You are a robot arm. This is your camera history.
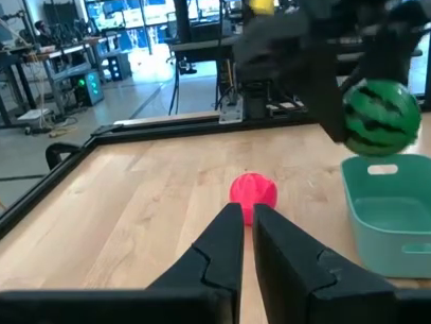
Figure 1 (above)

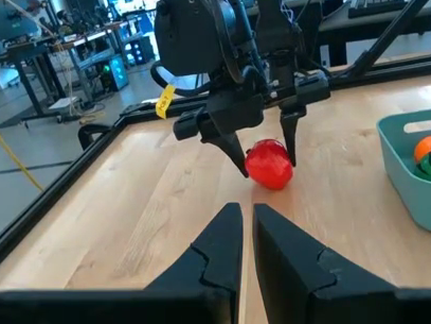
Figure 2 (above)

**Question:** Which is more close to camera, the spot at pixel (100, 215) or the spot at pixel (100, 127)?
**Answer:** The spot at pixel (100, 215) is closer.

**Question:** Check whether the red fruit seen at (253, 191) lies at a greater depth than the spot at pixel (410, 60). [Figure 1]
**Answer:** yes

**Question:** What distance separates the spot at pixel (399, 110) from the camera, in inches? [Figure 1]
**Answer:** About 9.6 inches from the camera.

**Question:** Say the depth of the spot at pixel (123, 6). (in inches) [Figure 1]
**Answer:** Looks like 180.1 inches.

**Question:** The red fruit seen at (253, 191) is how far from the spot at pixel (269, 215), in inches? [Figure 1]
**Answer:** About 12.7 inches.

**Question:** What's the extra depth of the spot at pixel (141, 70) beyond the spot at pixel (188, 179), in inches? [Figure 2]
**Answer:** Just about 185.8 inches.

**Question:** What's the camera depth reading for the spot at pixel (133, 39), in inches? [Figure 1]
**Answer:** Somewhere near 189.1 inches.

